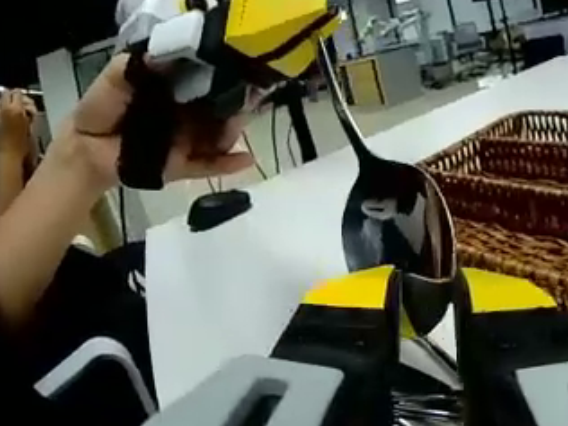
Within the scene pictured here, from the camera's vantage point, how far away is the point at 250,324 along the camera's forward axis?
29.7 cm

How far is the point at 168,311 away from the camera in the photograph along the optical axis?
0.35 metres

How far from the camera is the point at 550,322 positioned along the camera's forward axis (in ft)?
0.22

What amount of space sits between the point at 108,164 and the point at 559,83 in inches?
31.71

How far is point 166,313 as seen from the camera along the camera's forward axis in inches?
13.74

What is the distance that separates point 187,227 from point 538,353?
0.55 meters

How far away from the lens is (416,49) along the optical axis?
4.72 m

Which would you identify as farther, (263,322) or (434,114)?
(434,114)

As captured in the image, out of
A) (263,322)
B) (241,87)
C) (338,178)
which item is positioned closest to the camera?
(241,87)

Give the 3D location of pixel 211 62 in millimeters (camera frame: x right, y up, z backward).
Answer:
(-39, 70, -176)

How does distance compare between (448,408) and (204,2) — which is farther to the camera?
(204,2)

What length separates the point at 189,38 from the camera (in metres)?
0.17

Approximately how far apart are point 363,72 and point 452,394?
17.354 ft

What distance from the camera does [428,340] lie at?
0.21 metres

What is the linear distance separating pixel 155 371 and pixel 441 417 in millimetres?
208

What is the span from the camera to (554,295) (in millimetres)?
144

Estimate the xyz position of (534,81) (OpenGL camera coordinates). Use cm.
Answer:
(55.7, 28.3, -68.5)

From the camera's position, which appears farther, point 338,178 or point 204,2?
point 338,178

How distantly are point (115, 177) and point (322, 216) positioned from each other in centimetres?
25.9

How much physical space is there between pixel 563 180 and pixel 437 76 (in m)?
5.12

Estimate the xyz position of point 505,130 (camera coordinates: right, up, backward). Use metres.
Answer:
(0.249, 0.088, -0.372)

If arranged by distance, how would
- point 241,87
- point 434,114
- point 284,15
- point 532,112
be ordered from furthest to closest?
point 434,114 > point 532,112 > point 241,87 > point 284,15

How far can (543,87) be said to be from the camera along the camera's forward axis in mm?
612
